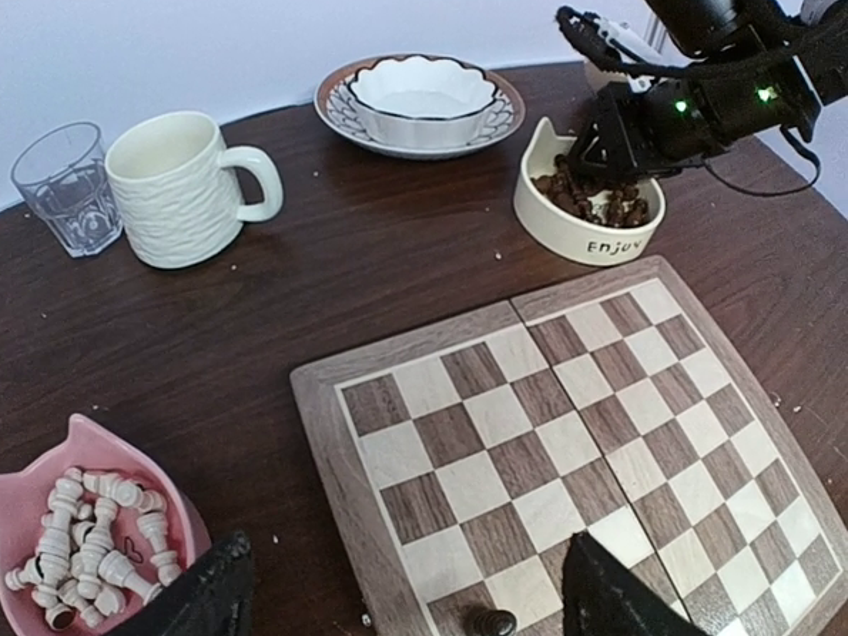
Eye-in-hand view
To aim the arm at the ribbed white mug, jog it 0.16 meters left and 0.04 meters up.
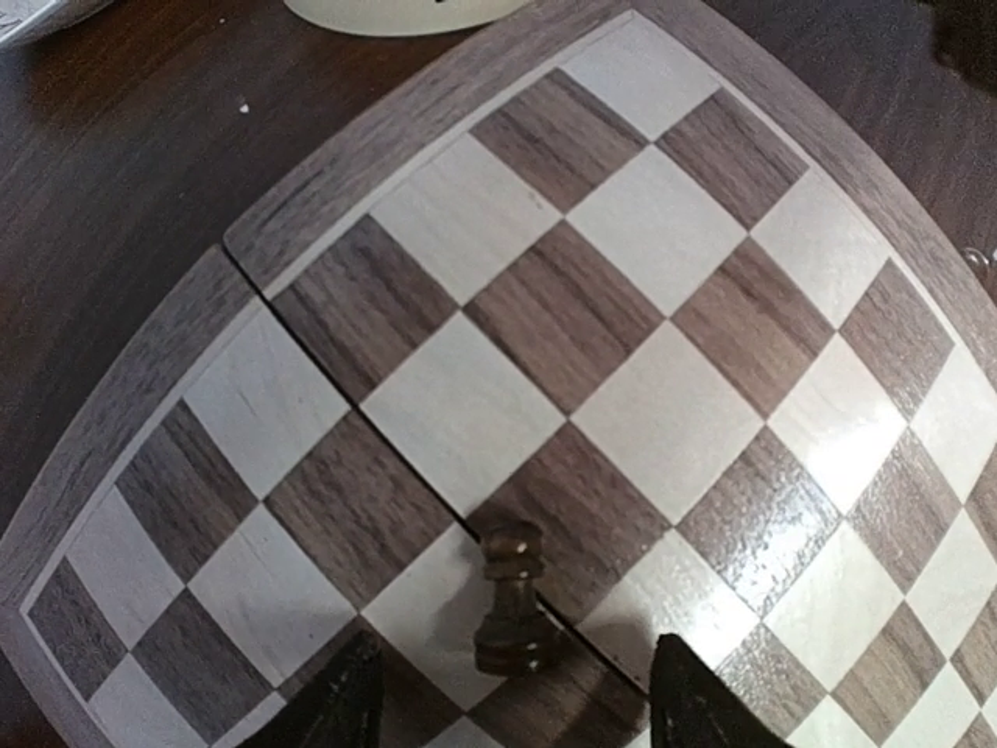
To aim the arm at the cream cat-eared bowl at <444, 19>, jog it 0.02 meters left and 0.14 meters up.
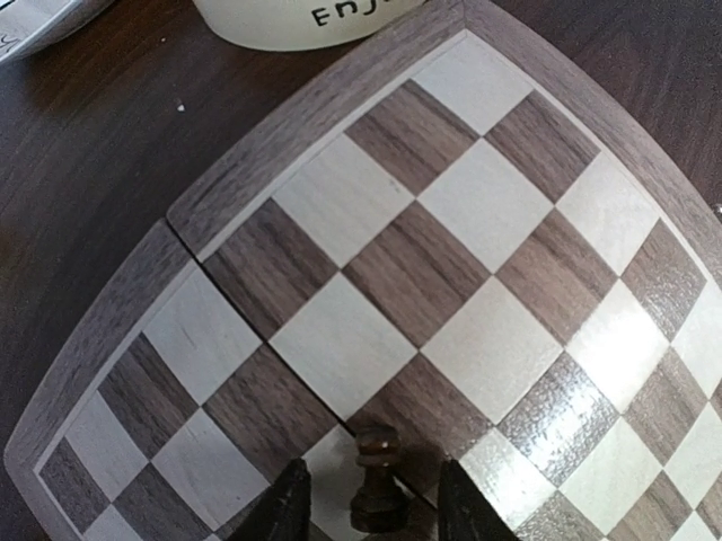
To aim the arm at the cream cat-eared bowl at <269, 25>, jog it 0.04 meters left and 0.13 meters up.
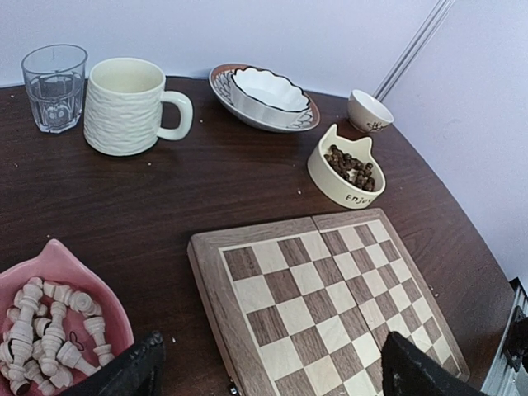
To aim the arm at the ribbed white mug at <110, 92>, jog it 0.16 meters left and 0.10 meters up.
